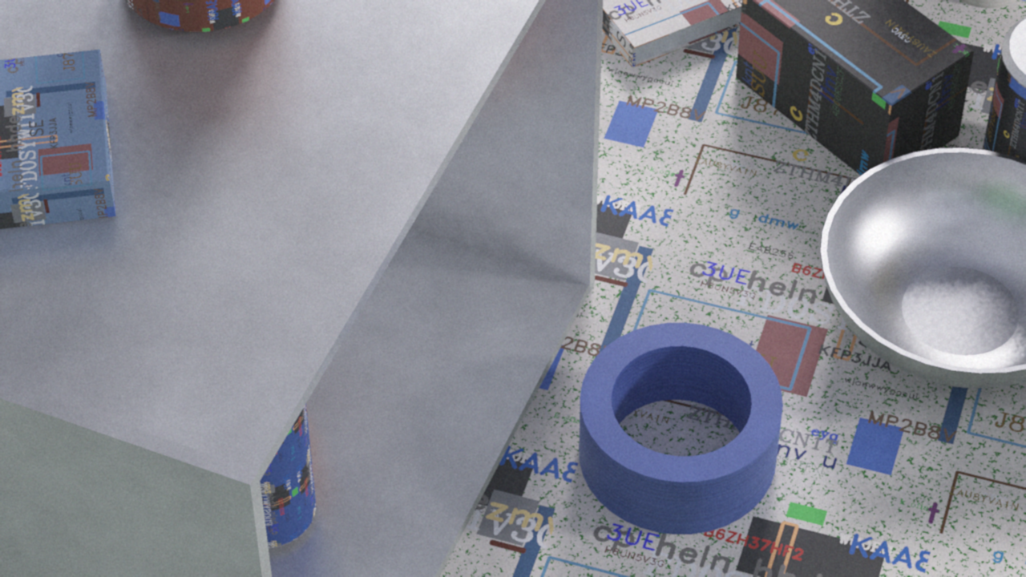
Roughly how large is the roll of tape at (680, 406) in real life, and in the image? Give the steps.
Real size ≈ 11.9 cm
Opposite edges: (666, 533), (690, 323)
Size in pixels = √((690 − 666)² + (533 − 323)²) = 211 px
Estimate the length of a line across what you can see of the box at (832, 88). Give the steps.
Real size ≈ 13.8 cm
Opposite edges: (749, 88), (967, 88)
Size in pixels = 967 − 749 = 218 px
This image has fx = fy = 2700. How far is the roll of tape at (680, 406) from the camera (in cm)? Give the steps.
Depth = focal length × real size / size in pixels = 2700 × 11.9 / 211 = 152.3 cm
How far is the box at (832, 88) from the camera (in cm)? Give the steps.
Depth = focal length × real size / size in pixels = 2700 × 13.8 / 218 = 170.9 cm
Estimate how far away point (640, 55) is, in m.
1.693
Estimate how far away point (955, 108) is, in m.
1.628
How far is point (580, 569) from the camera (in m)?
1.448
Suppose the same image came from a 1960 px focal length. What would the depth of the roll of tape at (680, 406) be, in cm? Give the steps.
Depth = focal length × real size / size in pixels = 1960 × 11.9 / 211 = 110.5 cm
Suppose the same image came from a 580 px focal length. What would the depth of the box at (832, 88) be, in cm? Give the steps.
Depth = focal length × real size / size in pixels = 580 × 13.8 / 218 = 36.7 cm
